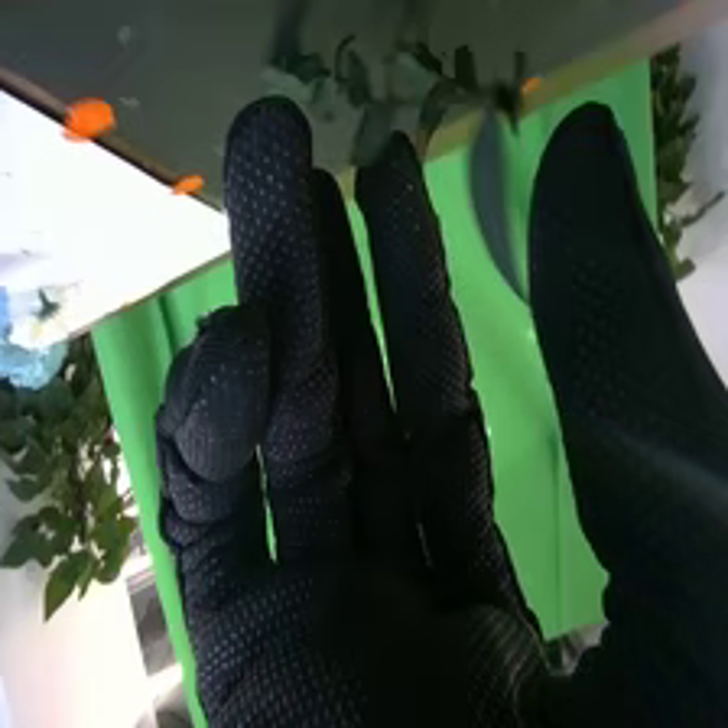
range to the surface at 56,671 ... 2.68 metres
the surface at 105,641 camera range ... 3.18 metres
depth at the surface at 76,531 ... 2.76 metres
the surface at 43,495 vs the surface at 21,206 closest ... the surface at 21,206
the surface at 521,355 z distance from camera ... 1.32 metres
